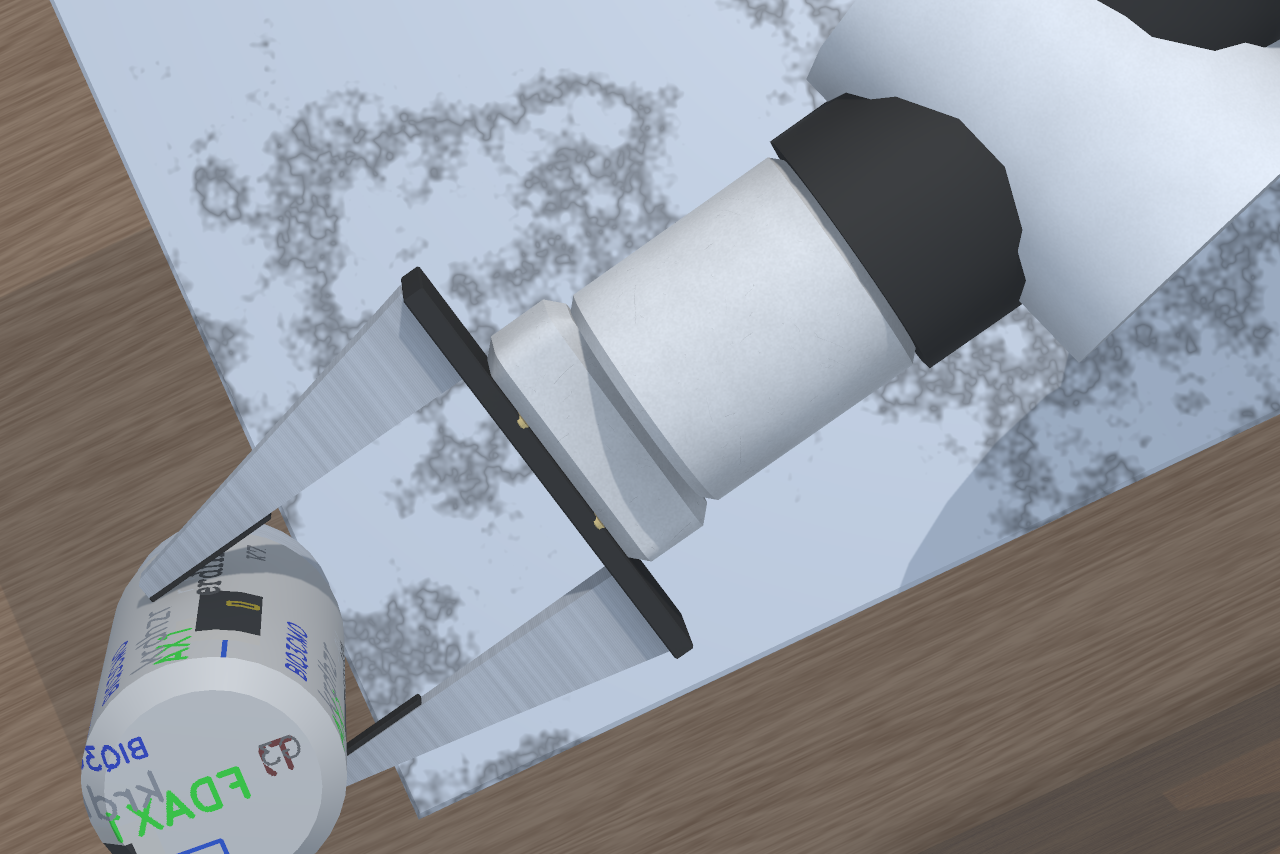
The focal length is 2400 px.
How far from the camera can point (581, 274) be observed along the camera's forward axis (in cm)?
99.9

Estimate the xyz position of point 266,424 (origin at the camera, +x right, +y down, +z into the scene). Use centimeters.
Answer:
(-15.6, -0.1, 100.2)

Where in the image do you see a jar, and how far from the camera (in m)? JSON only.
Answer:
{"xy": [222, 709], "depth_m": 0.574}

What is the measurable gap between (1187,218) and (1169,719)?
3.434 feet

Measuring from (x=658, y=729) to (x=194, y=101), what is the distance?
687mm

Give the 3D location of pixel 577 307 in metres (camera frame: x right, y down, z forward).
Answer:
(-0.016, -0.030, 0.608)

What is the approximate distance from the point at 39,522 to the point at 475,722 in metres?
1.045

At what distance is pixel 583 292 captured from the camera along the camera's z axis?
0.613 meters

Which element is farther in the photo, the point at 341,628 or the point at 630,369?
the point at 341,628

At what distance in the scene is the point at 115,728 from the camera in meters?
0.574

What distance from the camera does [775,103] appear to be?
3.283ft

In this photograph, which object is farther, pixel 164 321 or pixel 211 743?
pixel 164 321

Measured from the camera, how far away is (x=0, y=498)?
5.333 ft

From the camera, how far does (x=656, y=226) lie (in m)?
0.999

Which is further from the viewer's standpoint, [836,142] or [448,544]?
[448,544]

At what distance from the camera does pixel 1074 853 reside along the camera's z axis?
1217 millimetres

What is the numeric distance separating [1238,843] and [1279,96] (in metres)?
0.518

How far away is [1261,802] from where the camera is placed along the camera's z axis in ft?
3.591
